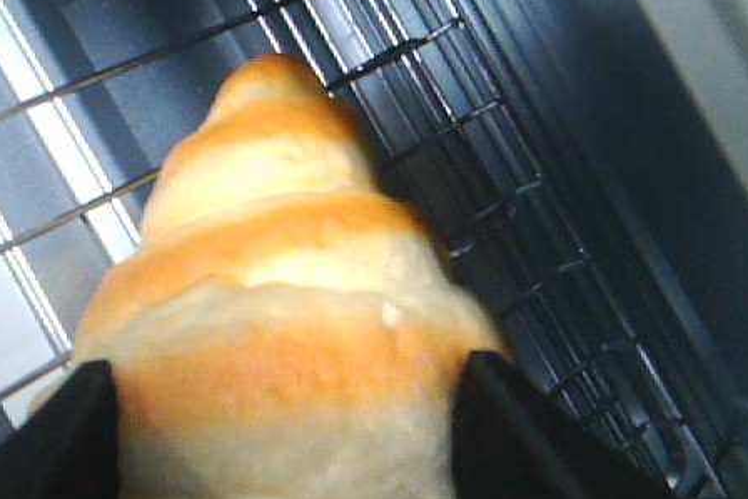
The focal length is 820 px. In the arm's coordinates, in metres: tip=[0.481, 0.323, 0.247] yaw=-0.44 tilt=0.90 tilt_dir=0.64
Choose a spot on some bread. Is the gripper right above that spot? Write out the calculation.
Bread: pixel (286, 334)
Where the gripper would land: (300, 418)
Error right in the image ~ -0.006 m
Error up in the image ~ 0.010 m
Image right, in the arm's axes = (cos(yaw), sin(yaw)) = (cos(-0.44), sin(-0.44)) = (0.905, -0.426)
Image up, in the arm's axes = (-sin(yaw), cos(yaw)) = (0.426, 0.905)
Move = error right * image right + error up * image up = -0.006 * (0.905, -0.426) + 0.010 * (0.426, 0.905) = (-0.001, 0.012) m
New position = tip + move = (0.481, 0.323) + (-0.001, 0.012) = (0.480, 0.335) m
Distance to move = sqrt((-0.001)**2 + 0.012**2) = 0.012 m
Lined up (within 0.02 m)? 0.012 < 0.02, so yes
